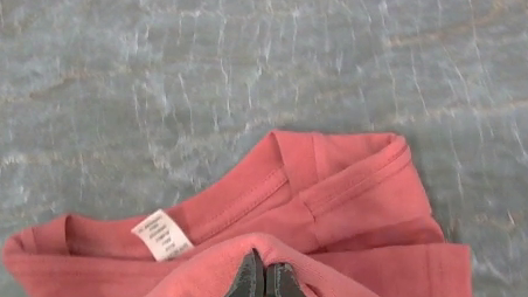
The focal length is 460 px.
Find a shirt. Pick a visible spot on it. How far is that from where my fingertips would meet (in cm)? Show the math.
Where the fingertips would meet: at (267, 266), depth ≈ 14.9 cm
Shirt: at (369, 225), depth ≈ 26.1 cm
Forward = object depth - fingertip depth = 26.1 - 14.9 = 11.2 cm
Right of the fingertips ≈ 5.7 cm
Down from the fingertips ≈ -0.8 cm
Distance = √(forward² + right² + down²) = √(11.2² + 5.7² + (-0.8)²) = 12.6 cm
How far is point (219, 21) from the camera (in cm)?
30.4
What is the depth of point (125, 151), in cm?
31.1
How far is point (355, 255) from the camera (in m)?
0.259
